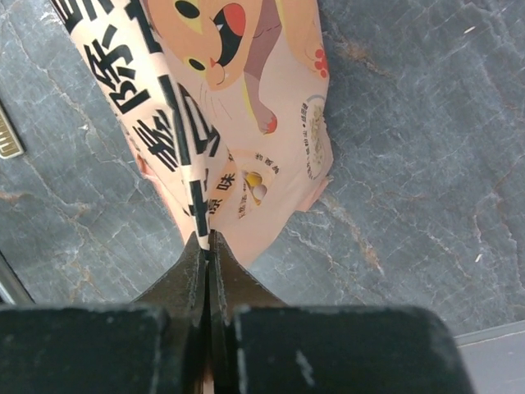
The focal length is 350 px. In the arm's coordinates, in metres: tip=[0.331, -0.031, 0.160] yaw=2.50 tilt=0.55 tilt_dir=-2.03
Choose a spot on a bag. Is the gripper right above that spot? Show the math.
Bag: at (210, 70)
Going straight down, the gripper lands at: (229, 157)
Gap right in the image ≈ -0.002 m
Gap up in the image ≈ 0.067 m
Image right, in the arm's axes = (cos(yaw), sin(yaw)) = (cos(2.50), sin(2.50)) = (-0.801, 0.598)
Image up, in the arm's axes = (-sin(yaw), cos(yaw)) = (-0.598, -0.801)
Move = gap right * image right + gap up * image up = -0.002 * (-0.801, 0.598) + 0.067 * (-0.598, -0.801) = (-0.038, -0.055) m
Goal = tip + move = (0.331, -0.031) + (-0.038, -0.055) = (0.293, -0.086) m
Distance to move = sqrt((-0.038)^2 + (-0.055)^2) = 0.067 m
Lined up (within 0.02 m)? 0.067 >= 0.02, so no
